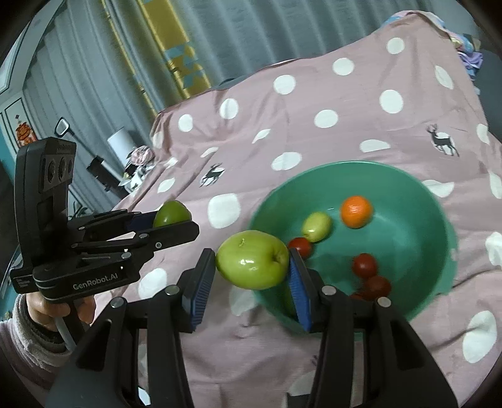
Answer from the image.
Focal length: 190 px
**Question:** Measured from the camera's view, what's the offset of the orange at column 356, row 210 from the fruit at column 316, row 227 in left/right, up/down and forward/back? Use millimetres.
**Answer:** right by 50, up by 21, back by 15

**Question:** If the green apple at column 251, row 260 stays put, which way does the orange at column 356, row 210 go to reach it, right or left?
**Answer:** left

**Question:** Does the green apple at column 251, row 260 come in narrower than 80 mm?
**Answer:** yes

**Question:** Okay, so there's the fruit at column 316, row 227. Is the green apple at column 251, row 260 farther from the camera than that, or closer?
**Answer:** closer

